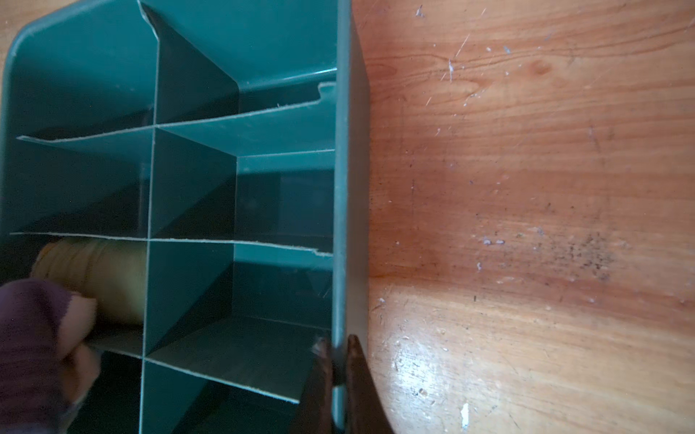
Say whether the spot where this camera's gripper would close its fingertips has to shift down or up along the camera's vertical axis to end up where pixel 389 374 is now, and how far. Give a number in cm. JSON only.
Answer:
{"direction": "down", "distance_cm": 4.7}

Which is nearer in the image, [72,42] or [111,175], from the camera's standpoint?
[72,42]

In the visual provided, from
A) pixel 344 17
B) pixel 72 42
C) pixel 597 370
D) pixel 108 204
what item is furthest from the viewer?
pixel 108 204

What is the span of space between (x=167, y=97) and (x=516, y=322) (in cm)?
23.2

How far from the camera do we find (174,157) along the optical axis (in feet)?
0.48

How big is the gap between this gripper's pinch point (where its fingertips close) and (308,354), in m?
0.06

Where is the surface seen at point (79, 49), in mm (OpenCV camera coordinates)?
(-170, -98, 158)

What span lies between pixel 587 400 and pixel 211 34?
0.28 metres

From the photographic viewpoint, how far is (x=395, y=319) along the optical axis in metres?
0.15

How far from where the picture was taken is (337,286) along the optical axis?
0.08 m

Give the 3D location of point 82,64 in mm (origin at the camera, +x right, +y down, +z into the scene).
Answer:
(-181, -96, 171)

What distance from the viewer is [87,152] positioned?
0.19 meters

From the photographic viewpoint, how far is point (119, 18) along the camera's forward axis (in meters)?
0.14

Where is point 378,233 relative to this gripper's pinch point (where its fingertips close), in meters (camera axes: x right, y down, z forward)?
(0.027, -0.036, 0.065)

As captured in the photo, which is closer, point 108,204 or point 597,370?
point 597,370

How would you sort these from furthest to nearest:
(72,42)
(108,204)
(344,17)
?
(108,204) > (72,42) > (344,17)

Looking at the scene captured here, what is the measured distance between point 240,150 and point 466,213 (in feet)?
0.51

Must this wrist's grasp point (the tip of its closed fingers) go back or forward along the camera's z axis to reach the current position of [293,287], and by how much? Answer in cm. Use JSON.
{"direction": "forward", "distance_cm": 8.0}

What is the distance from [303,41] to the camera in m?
0.15

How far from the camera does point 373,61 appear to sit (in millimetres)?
166

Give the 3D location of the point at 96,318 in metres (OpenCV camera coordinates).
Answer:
(-0.158, 0.066, 0.159)

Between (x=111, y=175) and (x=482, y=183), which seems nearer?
(x=482, y=183)

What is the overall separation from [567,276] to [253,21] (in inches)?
8.50

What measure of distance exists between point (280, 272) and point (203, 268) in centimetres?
5.1

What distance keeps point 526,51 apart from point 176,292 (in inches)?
9.64

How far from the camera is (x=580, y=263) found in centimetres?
12.7

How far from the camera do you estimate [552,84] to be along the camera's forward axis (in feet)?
0.44
